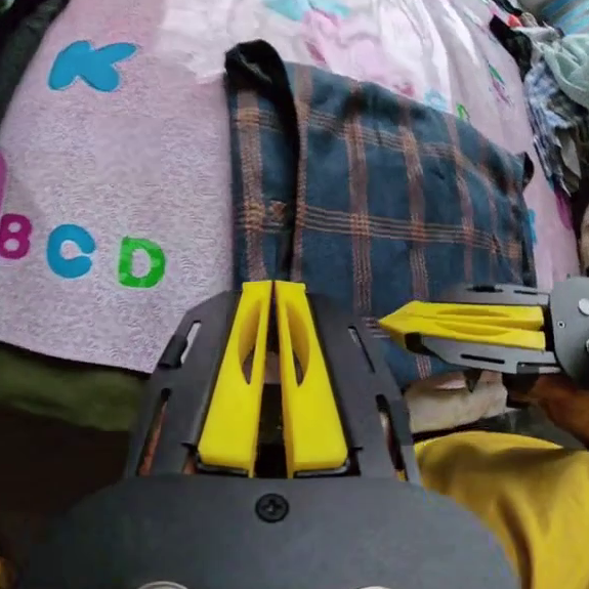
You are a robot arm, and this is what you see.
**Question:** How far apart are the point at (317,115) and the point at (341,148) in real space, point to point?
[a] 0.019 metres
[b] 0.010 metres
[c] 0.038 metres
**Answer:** [c]

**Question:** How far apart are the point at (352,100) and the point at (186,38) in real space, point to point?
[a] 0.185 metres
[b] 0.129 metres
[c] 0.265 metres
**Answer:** [a]

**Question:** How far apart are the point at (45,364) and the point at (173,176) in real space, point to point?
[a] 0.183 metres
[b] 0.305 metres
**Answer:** [a]

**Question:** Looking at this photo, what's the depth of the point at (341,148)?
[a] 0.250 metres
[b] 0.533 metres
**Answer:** [a]

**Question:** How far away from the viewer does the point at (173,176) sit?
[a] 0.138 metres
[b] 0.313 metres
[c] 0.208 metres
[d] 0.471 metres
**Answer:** [c]

